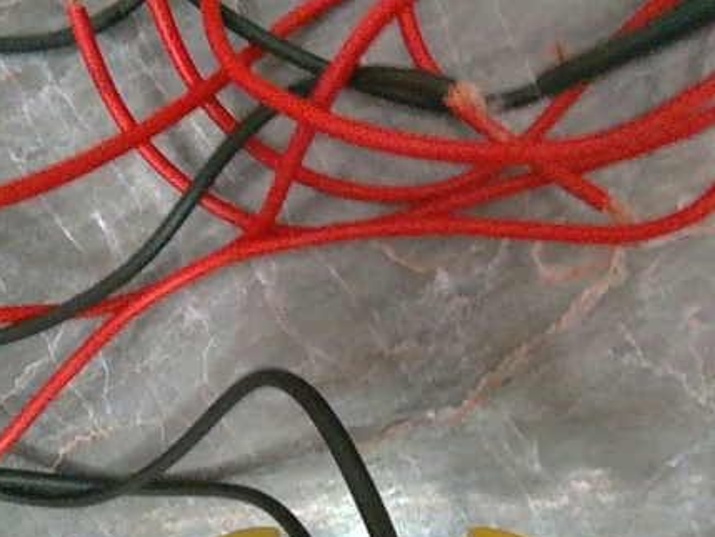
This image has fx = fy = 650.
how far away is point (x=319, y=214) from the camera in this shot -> The depth is 5 in.
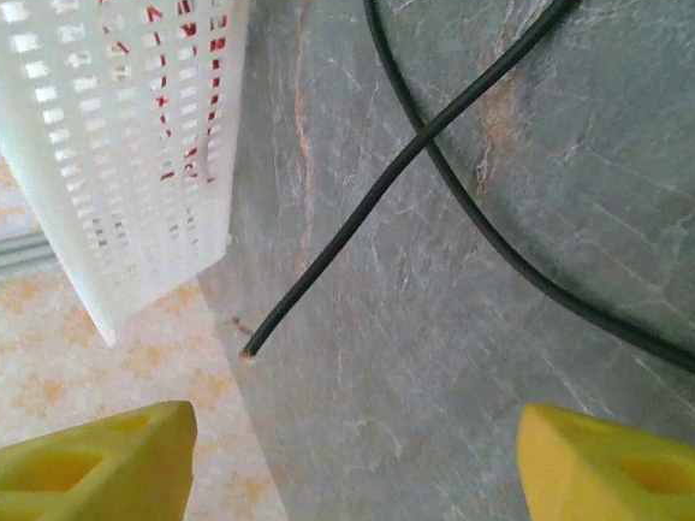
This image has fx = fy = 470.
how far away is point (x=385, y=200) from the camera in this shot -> The depth is 6 in.
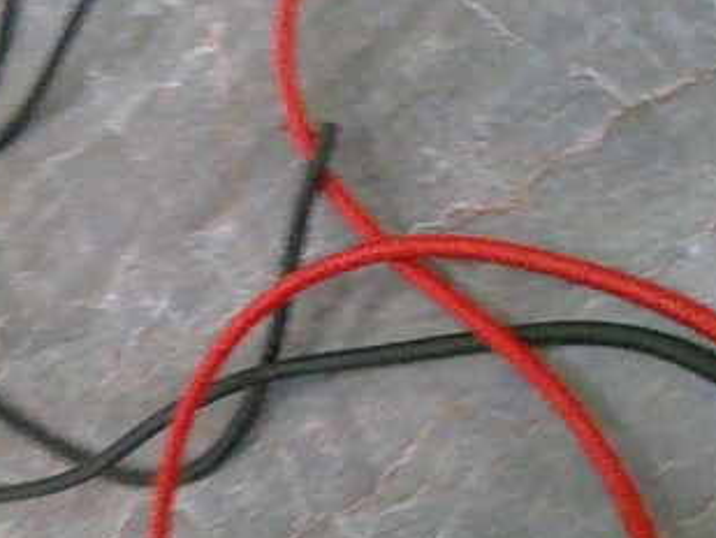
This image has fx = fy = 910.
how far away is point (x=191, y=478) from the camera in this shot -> The depth is 6 in.
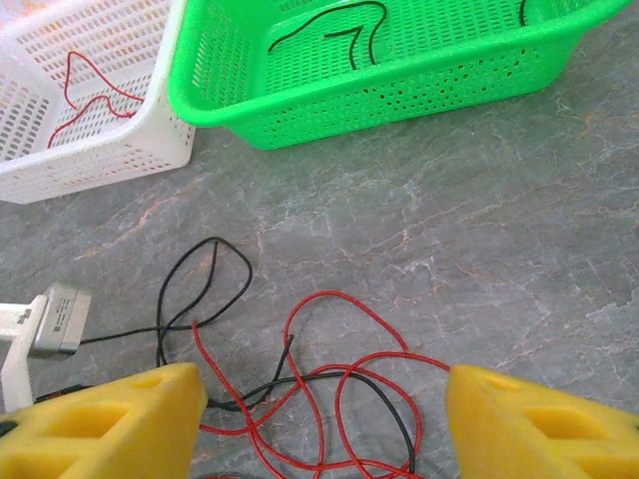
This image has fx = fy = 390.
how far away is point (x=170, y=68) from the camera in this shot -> The depth is 14 in.
